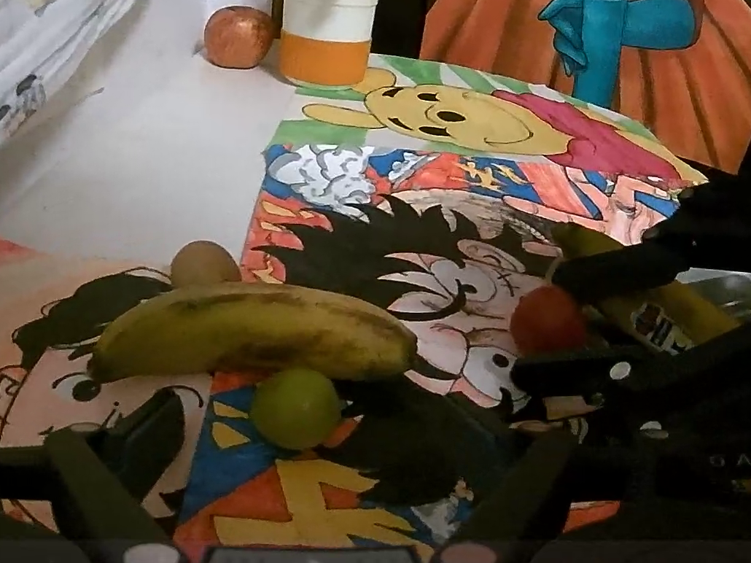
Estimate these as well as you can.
- If this photo were rotated a quarter turn clockwise, which part would the yellow banana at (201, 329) end up in, top or bottom?
[A] top
[B] bottom
- A
- If the red tomato at (545, 319) were spun around to face directly toward the yellow banana, which side of the picture would it be facing, right or left?
[A] left
[B] right
- A
- If the red tomato at (545, 319) were shoved to the left across the picture, would it head toward the middle or the edge?
[A] the edge
[B] the middle
- B
